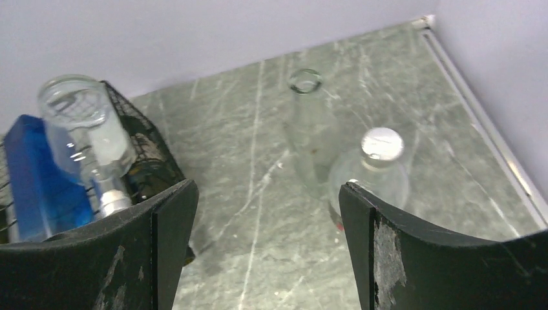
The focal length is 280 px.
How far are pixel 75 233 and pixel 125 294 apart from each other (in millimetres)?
23

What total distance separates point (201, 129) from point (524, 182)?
1.832ft

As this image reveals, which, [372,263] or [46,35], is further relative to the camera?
[46,35]

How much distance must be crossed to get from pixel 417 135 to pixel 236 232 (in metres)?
0.349

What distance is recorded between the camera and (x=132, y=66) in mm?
566

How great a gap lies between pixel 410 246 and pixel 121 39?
23.43 inches

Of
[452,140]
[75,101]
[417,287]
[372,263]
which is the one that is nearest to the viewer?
[417,287]

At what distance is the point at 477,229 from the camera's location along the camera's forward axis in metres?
0.405

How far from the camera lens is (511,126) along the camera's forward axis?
1.542 feet

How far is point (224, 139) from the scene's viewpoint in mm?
542

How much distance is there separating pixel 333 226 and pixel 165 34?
0.456 metres

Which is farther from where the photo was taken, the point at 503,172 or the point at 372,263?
the point at 503,172

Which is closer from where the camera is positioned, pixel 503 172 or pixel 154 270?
pixel 154 270

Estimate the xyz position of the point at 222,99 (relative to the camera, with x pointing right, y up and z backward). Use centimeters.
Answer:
(-11.8, 11.4, -58.5)

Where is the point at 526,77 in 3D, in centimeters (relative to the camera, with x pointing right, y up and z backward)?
(37.5, 11.6, -42.0)

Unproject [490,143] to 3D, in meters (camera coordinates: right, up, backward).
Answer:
(0.349, 0.016, -0.458)

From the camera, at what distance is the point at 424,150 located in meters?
0.468

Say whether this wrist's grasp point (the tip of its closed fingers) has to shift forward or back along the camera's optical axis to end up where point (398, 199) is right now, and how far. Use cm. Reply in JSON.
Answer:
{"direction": "forward", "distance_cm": 15.7}

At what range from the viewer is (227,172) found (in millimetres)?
509

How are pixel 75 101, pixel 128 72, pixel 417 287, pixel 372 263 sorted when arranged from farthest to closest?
pixel 128 72, pixel 75 101, pixel 372 263, pixel 417 287

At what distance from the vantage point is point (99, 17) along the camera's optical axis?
18.46 inches

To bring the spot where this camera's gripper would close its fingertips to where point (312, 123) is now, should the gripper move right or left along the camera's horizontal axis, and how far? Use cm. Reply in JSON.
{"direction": "right", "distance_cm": 4.0}

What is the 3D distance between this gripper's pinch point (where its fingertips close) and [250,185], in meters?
0.347

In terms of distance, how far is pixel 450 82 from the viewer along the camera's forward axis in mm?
516

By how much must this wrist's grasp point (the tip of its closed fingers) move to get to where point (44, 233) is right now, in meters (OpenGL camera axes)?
(-0.263, -0.073, -0.168)

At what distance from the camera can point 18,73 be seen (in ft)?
1.739

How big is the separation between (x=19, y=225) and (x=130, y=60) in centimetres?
34.7
